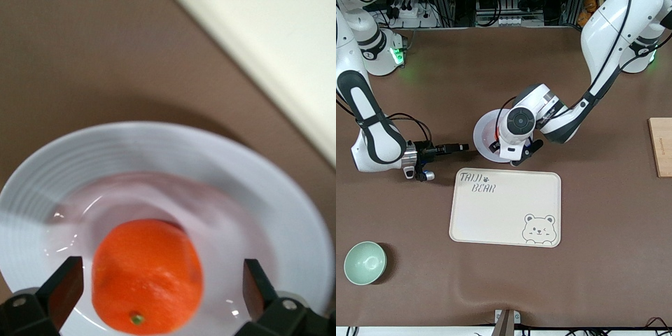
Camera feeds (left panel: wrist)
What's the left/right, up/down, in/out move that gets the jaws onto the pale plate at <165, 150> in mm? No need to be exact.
2 to the right, 74 up, 15 back
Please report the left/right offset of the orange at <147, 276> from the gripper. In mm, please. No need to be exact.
8 to the left
